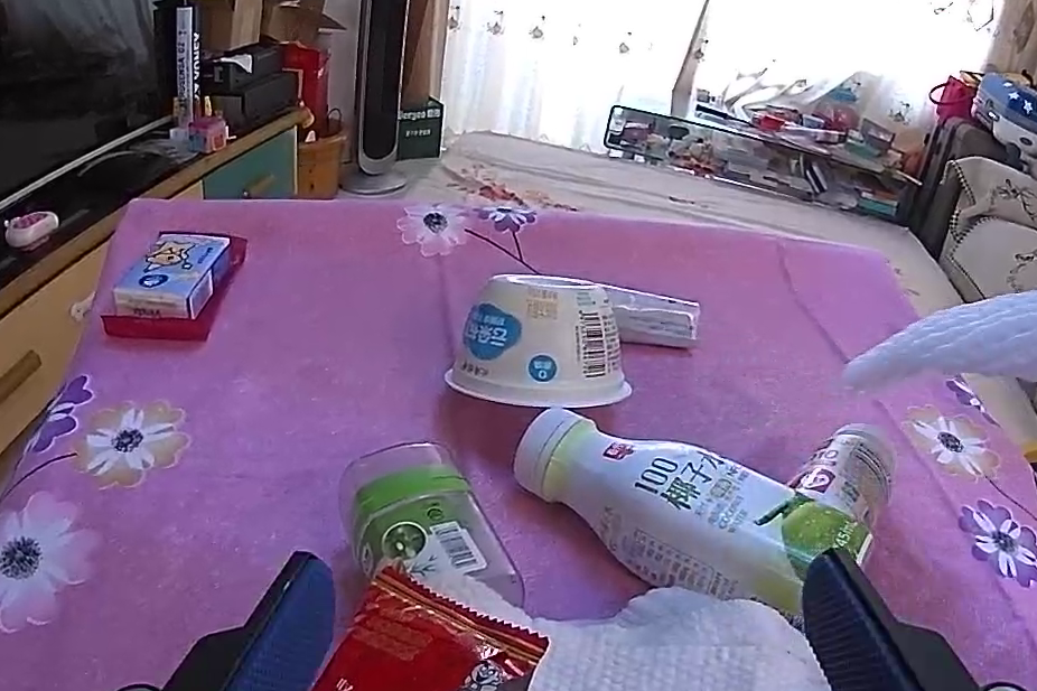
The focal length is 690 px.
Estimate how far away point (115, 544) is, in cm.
24.5
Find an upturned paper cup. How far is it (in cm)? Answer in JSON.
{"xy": [536, 348], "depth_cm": 30.9}
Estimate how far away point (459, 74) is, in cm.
269.0
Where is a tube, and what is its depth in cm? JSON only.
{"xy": [659, 319], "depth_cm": 42.3}
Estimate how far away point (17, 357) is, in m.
1.00
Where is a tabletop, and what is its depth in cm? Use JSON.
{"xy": [231, 498], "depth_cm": 27.9}
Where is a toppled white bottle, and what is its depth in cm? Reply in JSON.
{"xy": [659, 509], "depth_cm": 25.5}
